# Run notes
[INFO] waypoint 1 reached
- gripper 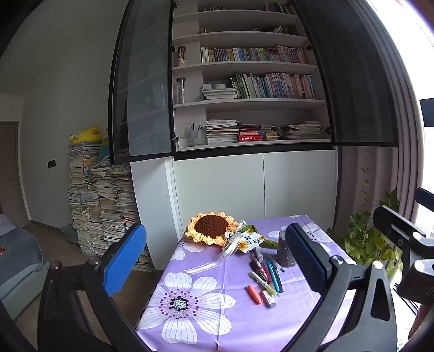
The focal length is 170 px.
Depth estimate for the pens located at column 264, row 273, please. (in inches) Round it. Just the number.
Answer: 15
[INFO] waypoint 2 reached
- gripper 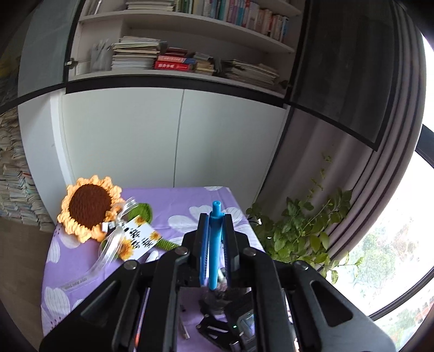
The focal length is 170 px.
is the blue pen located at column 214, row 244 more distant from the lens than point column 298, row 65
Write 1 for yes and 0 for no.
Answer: 0
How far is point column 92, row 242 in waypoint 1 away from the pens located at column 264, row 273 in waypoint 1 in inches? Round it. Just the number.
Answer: 60
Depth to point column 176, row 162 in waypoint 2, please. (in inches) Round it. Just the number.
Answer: 29
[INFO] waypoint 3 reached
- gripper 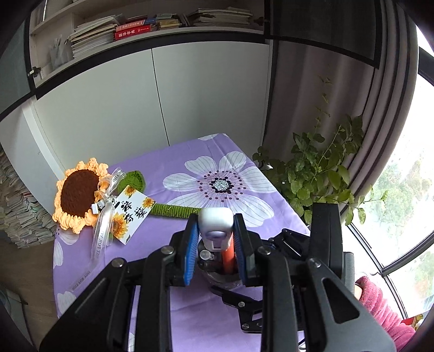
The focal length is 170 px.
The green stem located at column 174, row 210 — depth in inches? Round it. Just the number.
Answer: 12
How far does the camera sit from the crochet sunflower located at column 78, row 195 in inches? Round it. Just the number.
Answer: 11
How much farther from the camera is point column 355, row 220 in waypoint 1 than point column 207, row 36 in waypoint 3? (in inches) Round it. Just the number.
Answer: 4
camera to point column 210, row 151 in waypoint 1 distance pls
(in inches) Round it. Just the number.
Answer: 37
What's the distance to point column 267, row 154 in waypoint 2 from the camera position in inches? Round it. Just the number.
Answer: 35
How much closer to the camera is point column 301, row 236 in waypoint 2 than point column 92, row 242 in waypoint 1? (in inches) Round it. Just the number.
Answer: 20
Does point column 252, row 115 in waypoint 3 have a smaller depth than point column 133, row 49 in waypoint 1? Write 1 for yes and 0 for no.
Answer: 0
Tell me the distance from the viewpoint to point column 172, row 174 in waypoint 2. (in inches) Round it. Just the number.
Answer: 30
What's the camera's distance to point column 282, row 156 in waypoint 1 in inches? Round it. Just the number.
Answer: 36
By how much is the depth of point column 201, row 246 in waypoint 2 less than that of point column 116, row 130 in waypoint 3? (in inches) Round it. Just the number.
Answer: 19
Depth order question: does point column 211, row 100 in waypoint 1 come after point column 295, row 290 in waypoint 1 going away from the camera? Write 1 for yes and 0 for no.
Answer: 1
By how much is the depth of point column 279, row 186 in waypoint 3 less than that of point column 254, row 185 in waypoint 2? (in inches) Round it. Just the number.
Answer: 14
